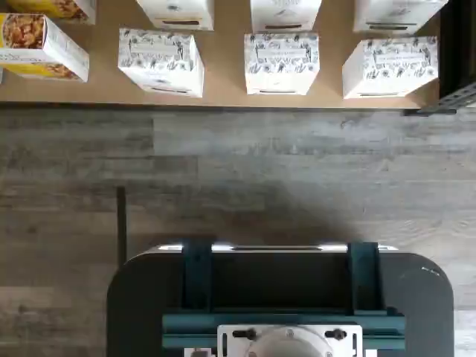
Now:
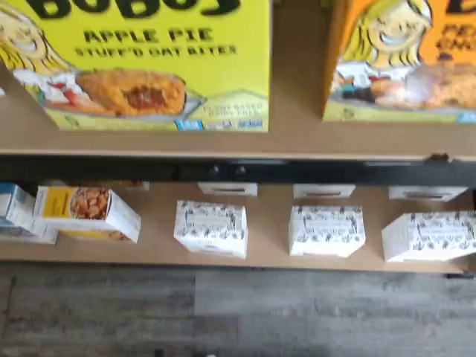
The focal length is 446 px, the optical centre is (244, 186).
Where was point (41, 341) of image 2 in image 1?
[3, 182]
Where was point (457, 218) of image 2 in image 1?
[415, 44]
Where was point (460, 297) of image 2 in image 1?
[416, 133]
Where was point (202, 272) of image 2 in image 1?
[160, 114]
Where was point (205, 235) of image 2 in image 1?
[152, 66]
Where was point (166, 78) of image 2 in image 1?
out of view
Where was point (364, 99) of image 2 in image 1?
out of view
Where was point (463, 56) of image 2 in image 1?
out of view
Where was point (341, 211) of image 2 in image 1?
[296, 38]
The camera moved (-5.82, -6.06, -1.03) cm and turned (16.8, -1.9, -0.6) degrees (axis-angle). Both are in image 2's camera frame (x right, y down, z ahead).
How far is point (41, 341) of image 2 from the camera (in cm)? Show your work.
Same point in image 1: (3, 182)
Lens distortion: small
Without the rotation = (3, 182) rotated by (-16.8, 1.9, 0.6) degrees = (12, 313)
Disparity in x = 12 - 41 = -29 px
Pixels from centre = 12 - 244 = -232 px
Depth = (focal length * move right - pixels from centre * move ahead) / disparity = (446 * (-5.82) - (-232) * (-1.03)) / (-29) = (-2595.72 - 238.96) / (-29) = -2834.68 / (-29) = 97.7 cm
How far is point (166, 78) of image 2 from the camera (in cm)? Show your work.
Same point in image 1: out of view, so can't triangulate
Estimated depth ~ 26.5 cm
